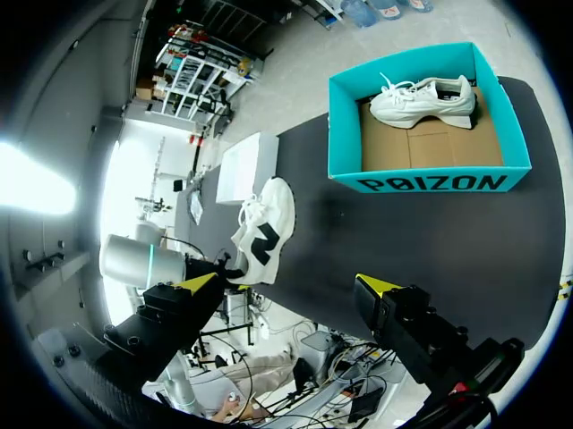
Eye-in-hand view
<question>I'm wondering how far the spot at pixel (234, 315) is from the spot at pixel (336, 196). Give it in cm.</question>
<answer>~208.0 cm</answer>
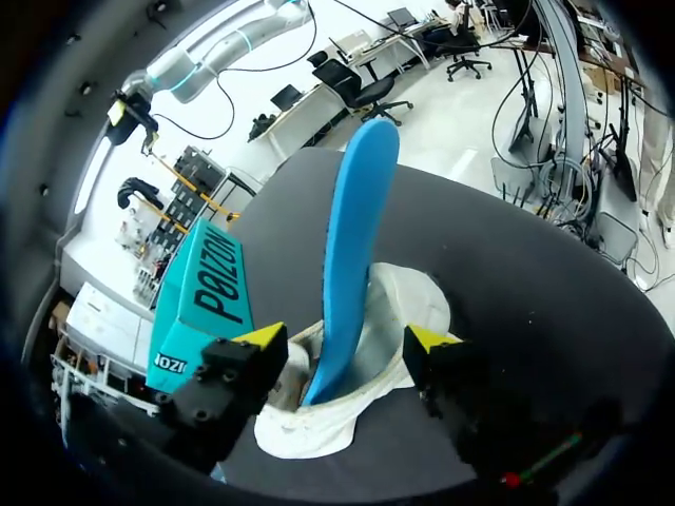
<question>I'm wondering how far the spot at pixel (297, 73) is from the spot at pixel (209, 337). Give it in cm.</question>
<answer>~322.4 cm</answer>
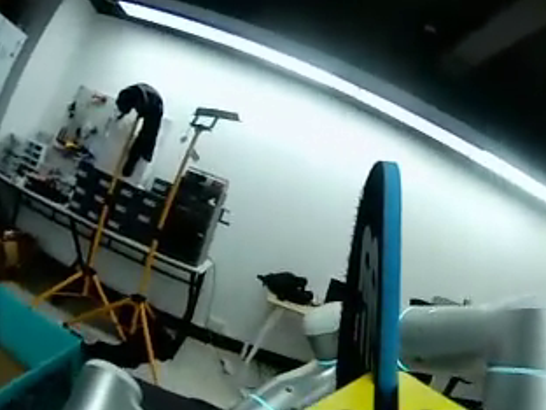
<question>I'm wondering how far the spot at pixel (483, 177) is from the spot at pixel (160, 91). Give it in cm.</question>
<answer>~328.8 cm</answer>
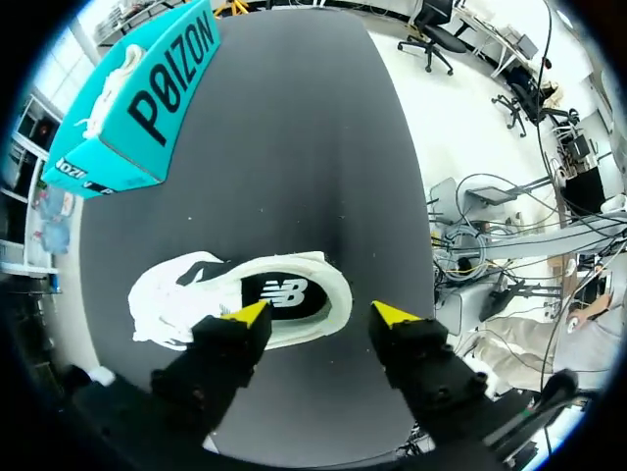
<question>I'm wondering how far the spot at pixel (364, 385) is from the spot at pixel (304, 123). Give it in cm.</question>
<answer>~41.1 cm</answer>
